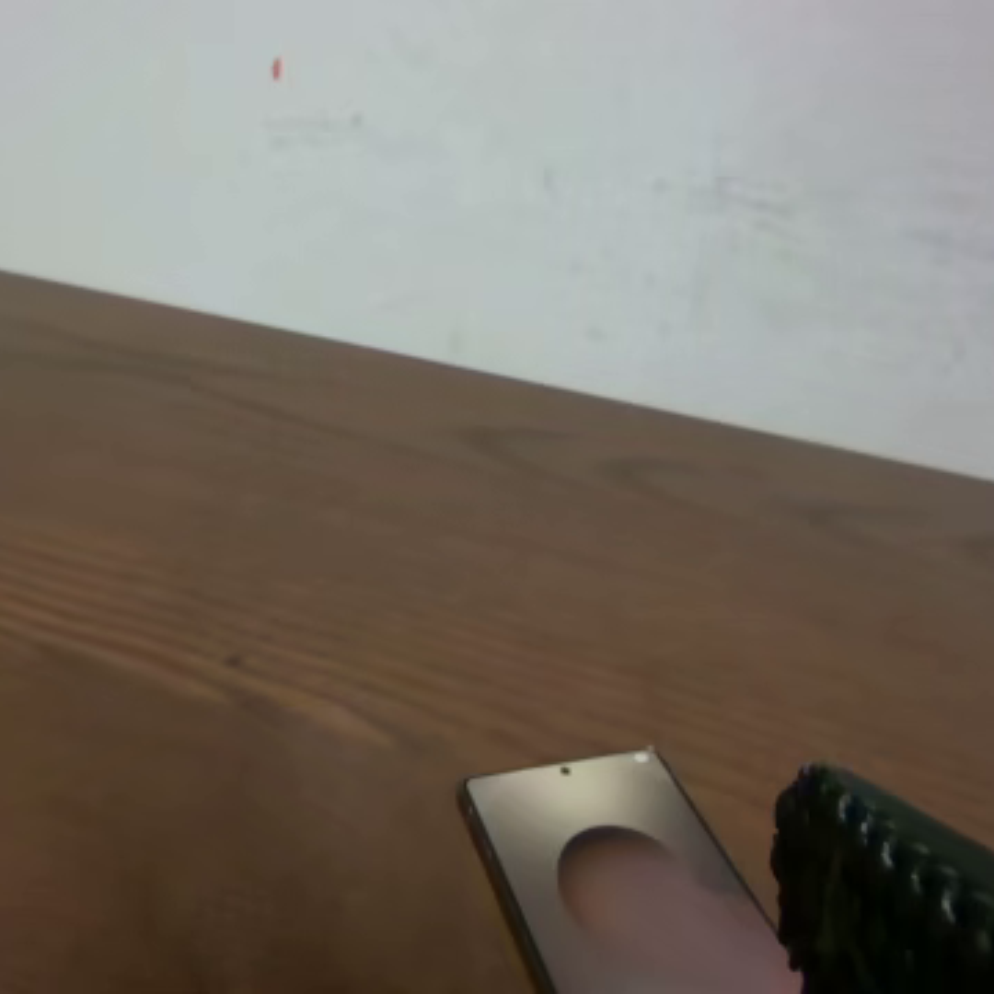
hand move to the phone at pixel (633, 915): right by 0.08m; down by 0.16m; forward by 0.11m
